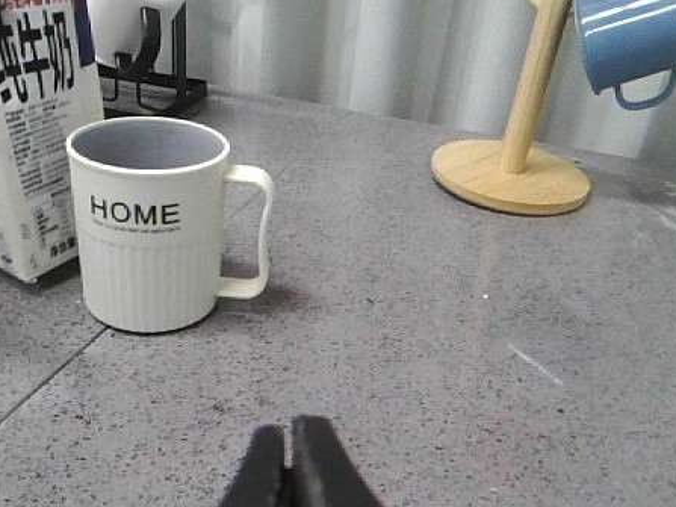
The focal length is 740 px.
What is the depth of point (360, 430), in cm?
34.8
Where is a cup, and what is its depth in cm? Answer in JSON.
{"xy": [151, 176], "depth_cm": 35.0}
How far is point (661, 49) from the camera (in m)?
0.50
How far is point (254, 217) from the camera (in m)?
0.54
